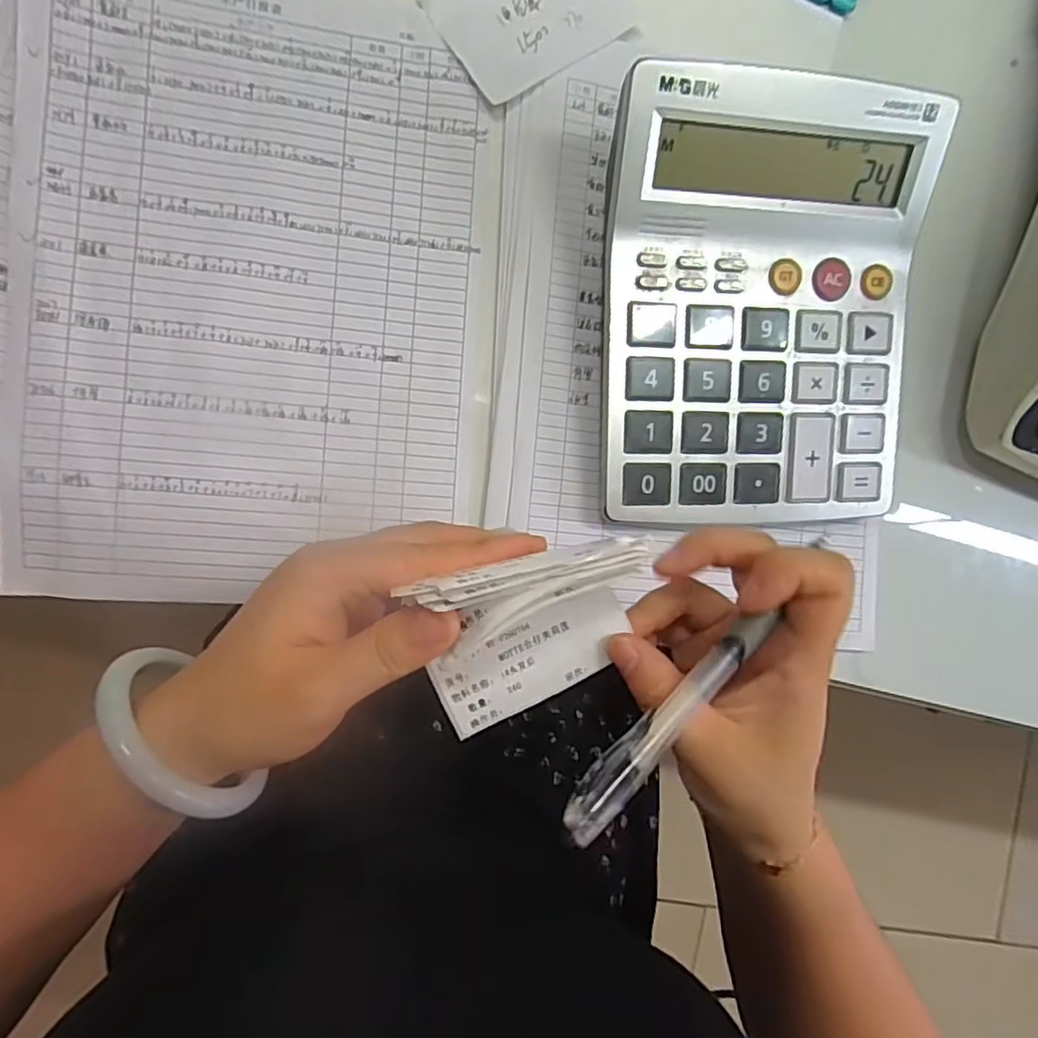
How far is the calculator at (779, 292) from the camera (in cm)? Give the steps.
Endpoints: (779, 68), (779, 524)
Real size ≈ 22.1 cm
Apparent size = 524 − 68 = 456 px
Focal length ≈ 620 px
Depth = focal length × real size ÷ apparent size = 620 × 22.1 ÷ 456 = 30.0 cm
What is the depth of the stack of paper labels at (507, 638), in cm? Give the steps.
Endpoints: (646, 541), (459, 739)
Real size ≈ 8.9 cm
Apparent size = √((646 − 459)² + (739 − 541)²) = 272 px
Depth = focal length × real size ÷ apparent size = 620 × 8.9 ÷ 272 = 20.3 cm
